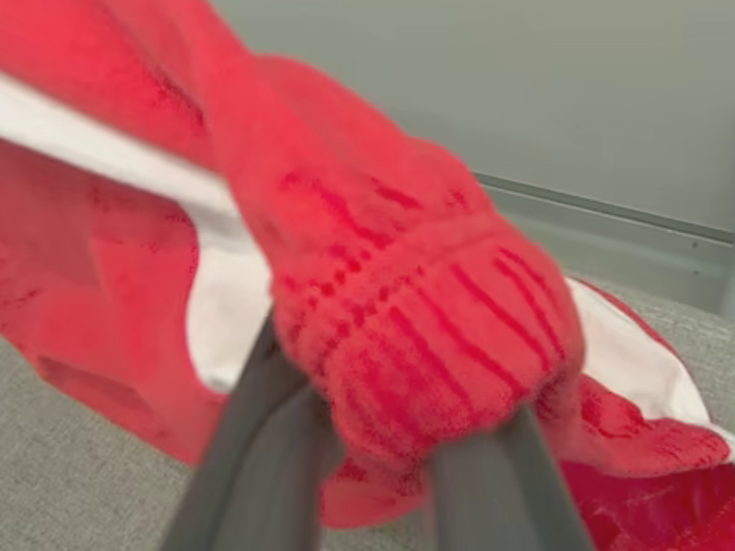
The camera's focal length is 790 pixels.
From the camera, how far is the spot at (584, 37) in millimetres? Digits only. 483
Which is farther away in this picture, the spot at (698, 77) or the spot at (452, 296)? spot at (698, 77)
Need the closer of the spot at (267, 481) and the spot at (264, 29) to the camera. spot at (267, 481)
quick q: the spot at (293, 461) farther from cam than the spot at (489, 87)? No.
